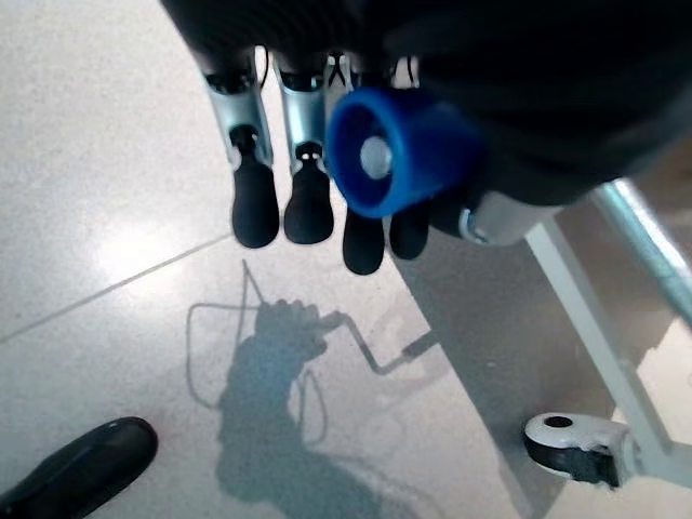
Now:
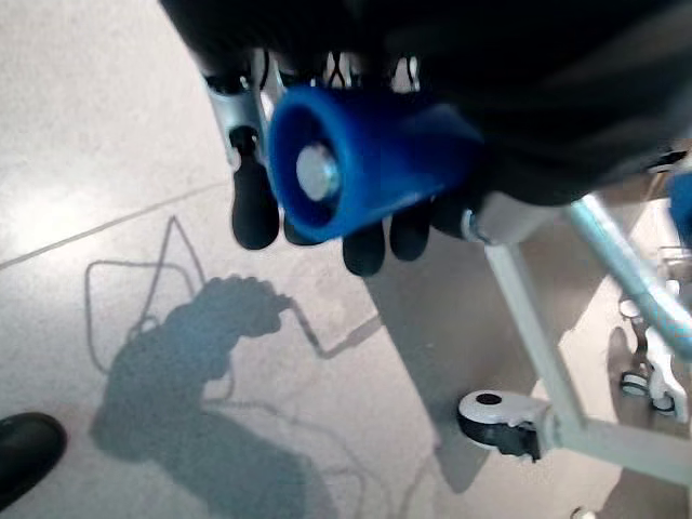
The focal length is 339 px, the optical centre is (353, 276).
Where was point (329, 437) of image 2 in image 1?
[387, 453]
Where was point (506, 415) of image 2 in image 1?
[578, 439]
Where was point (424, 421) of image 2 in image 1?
[487, 443]
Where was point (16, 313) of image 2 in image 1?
[120, 328]
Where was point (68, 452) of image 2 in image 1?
[159, 452]
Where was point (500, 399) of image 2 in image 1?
[570, 422]
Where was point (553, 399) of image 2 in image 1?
[630, 422]
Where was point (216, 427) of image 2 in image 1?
[281, 436]
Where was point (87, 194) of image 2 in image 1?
[175, 228]
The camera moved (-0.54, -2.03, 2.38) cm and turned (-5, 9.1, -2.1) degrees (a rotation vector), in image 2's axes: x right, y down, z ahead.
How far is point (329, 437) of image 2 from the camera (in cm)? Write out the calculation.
Match in image 1: (387, 453)
Lens distortion: small
Corrected for the turn = (387, 453) rotated by (5, -9.1, 2.1) degrees = (327, 417)
Shift in y = 417 - 437 = -20 px
Pixels from centre = 417 - 276 = 141 px
Depth = (focal length * move down - pixels from centre * move ahead) / shift = (339 * (-2.03) - 141 * 2.38) / (-20) = (-688.17 - 335.58) / (-20) = -1023.75 / (-20) = 51.2 cm
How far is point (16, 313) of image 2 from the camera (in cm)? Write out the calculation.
Match in image 1: (120, 328)
Lens distortion: small
Corrected for the turn = (120, 328) rotated by (5, -9.1, 2.1) degrees = (31, 292)
Shift in y = 292 - 313 = -21 px
Pixels from centre = 292 - 276 = 16 px
Depth = (focal length * move down - pixels from centre * move ahead) / shift = (339 * (-2.03) - 16 * 2.38) / (-21) = (-688.17 - 38.08) / (-21) = -726.25 / (-21) = 34.6 cm
